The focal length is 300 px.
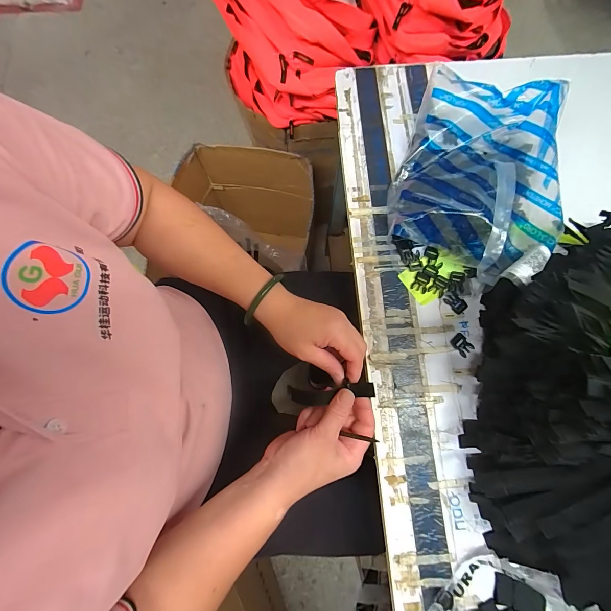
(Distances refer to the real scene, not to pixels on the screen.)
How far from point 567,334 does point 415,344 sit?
17.3cm

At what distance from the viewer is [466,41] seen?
0.70 m

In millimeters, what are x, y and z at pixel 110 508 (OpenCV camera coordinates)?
(-129, 133, 197)

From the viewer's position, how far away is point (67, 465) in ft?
0.59

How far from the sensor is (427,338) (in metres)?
0.43

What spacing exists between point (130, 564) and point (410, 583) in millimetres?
324

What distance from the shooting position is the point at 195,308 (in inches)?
16.97

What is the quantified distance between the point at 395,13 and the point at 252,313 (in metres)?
0.78

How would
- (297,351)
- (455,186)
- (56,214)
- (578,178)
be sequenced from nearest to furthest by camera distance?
(56,214) → (297,351) → (455,186) → (578,178)

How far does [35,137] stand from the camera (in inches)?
7.85

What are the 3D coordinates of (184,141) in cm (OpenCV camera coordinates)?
(-63.0, -85.1, 155.9)

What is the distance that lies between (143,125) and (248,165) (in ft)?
3.65

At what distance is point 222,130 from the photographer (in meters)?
1.54

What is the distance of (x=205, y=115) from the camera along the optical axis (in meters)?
1.60

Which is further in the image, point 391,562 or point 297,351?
point 391,562

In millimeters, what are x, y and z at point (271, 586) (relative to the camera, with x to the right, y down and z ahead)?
(-105, 858, 917)

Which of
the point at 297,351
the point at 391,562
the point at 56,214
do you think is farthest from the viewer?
the point at 391,562

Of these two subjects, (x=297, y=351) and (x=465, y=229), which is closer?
(x=297, y=351)

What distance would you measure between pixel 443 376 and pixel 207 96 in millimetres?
1889

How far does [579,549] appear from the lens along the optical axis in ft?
0.93

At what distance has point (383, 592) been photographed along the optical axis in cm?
67.8

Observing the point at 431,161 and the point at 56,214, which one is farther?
the point at 431,161

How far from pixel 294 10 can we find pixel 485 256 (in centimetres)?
63.0
